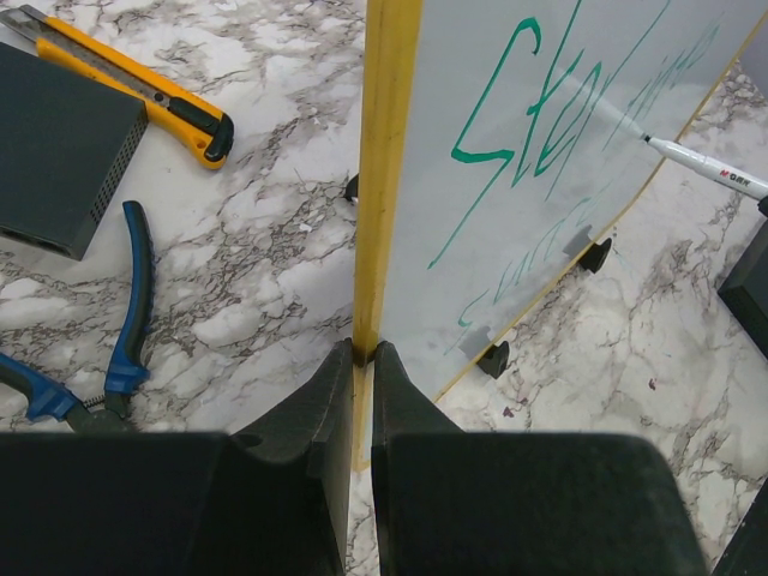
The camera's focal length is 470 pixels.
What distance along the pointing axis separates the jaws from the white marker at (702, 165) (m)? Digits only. 0.130
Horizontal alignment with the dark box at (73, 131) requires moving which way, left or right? left
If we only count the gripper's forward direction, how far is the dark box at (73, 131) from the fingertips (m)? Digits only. 0.155
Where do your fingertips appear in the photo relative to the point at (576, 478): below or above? above
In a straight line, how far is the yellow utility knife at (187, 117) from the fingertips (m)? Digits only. 0.226
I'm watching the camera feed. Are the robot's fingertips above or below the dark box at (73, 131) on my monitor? below
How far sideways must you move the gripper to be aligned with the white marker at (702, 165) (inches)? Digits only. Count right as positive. 6.9
